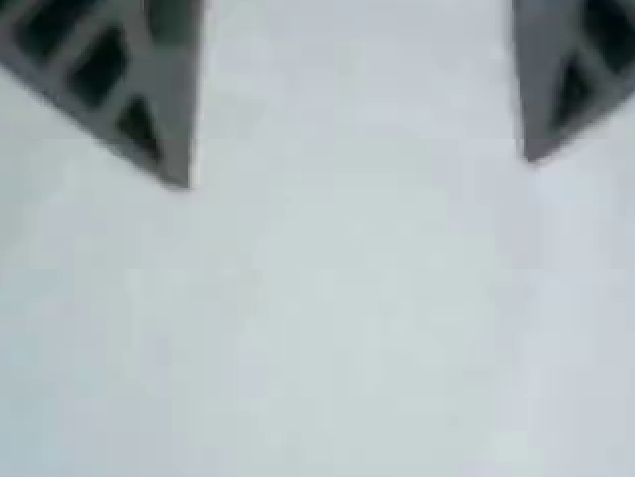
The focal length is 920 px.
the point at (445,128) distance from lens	17.6 cm.
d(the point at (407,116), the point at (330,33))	2.1 cm.
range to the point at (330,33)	16.9 cm.
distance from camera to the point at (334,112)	17.5 cm.
